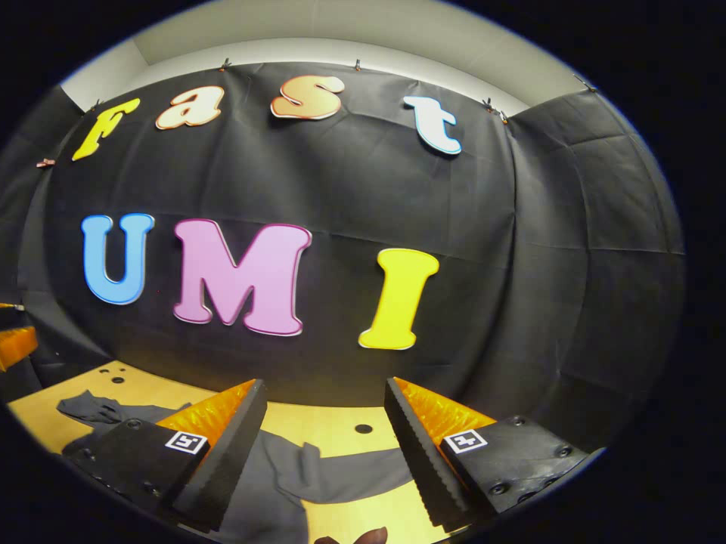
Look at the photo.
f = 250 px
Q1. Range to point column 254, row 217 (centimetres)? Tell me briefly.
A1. Along the camera's viewing axis, point column 254, row 217 is 52.2 centimetres out.

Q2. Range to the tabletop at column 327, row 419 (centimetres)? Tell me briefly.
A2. Along the camera's viewing axis, the tabletop at column 327, row 419 is 58.7 centimetres out.

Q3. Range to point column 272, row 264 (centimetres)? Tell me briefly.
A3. Along the camera's viewing axis, point column 272, row 264 is 53.5 centimetres out.

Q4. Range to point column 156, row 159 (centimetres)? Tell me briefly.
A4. Along the camera's viewing axis, point column 156, row 159 is 41.5 centimetres out.

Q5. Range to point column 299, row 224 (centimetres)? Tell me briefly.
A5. Along the camera's viewing axis, point column 299, row 224 is 55.0 centimetres out.

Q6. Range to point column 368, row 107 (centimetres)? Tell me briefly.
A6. Along the camera's viewing axis, point column 368, row 107 is 58.7 centimetres out.

